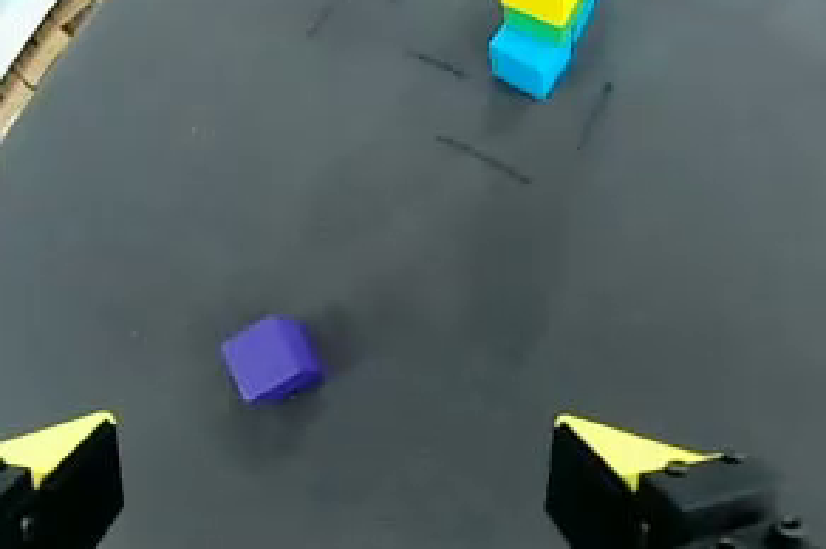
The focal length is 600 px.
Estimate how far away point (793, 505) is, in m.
0.185
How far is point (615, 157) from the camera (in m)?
0.262
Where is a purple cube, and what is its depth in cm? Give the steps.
Pixel: (270, 355)
Edges: (256, 320), (287, 397)
Apparent span = sqrt((287 - 256)**2 + (397 - 320)**2) = 83 px
Physical span ~ 3.7 cm
Distance from the camera = focal length * physical span / apparent span = 600 * 3.7 / 83 = 26.7 cm
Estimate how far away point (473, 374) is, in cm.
25.5
